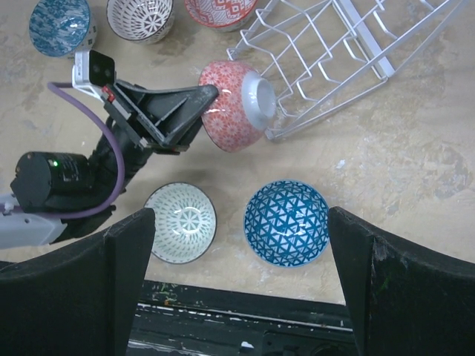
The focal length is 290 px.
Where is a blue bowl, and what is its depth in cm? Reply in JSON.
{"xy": [286, 215], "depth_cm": 43.6}
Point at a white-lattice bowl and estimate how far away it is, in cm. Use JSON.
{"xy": [139, 21], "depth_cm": 49.8}
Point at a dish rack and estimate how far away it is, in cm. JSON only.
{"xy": [346, 55], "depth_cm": 44.5}
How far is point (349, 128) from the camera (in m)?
0.44
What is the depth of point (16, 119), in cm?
55.3
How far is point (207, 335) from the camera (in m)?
0.45
